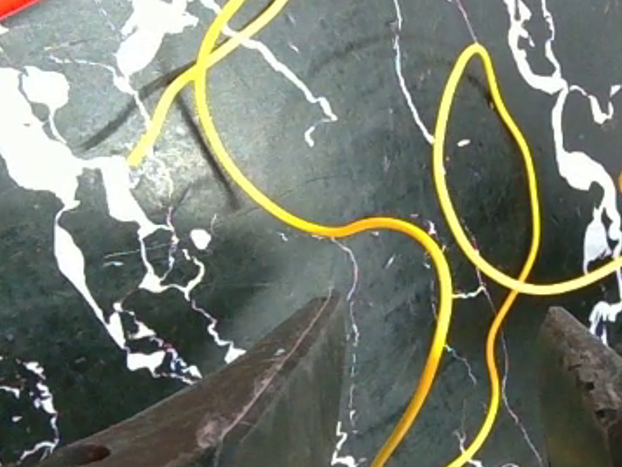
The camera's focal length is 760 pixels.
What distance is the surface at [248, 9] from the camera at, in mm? Approximately 169 millimeters.
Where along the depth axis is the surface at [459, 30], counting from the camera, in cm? Approximately 20.0 centimeters.
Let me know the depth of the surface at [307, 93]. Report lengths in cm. Approximately 18.0 centimeters.
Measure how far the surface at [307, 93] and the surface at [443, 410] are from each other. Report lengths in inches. Approximately 4.0 inches.
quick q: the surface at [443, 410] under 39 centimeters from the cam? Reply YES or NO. YES.
